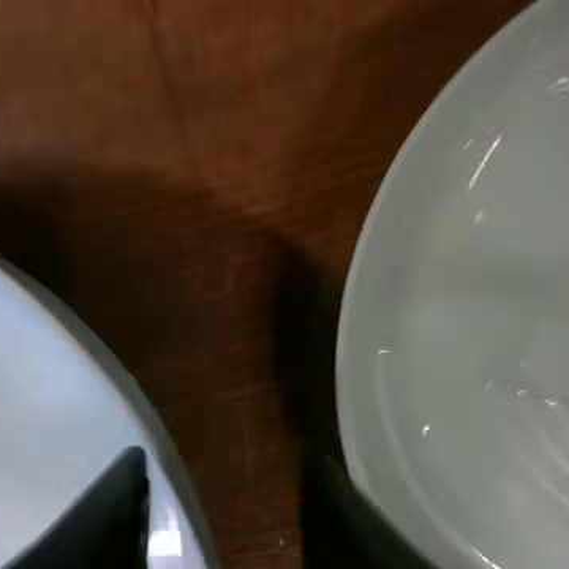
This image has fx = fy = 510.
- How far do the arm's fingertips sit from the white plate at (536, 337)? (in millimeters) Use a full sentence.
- The separation between the fingertips and the white plate at (536, 337) measures 87 millimetres.
